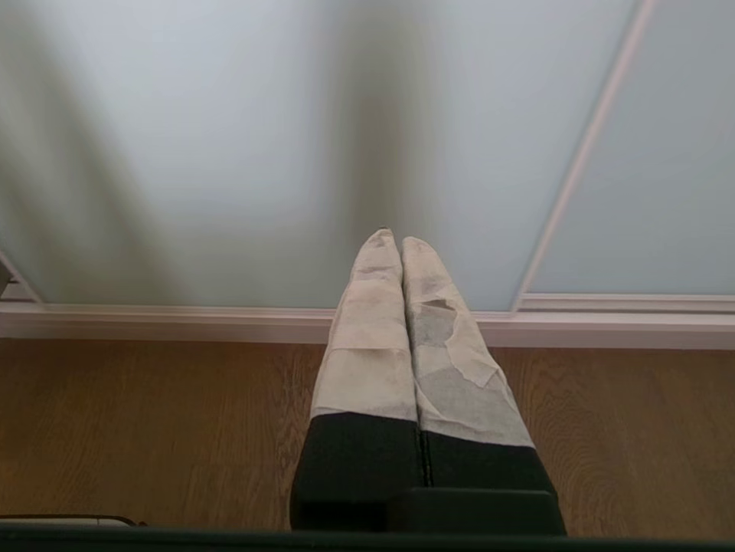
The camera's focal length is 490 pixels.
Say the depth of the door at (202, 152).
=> roughly 630 mm
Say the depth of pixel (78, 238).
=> roughly 745 mm
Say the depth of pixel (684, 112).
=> roughly 604 mm
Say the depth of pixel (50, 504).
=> roughly 748 mm
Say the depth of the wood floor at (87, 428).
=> roughly 827 mm
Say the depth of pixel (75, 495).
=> roughly 759 mm
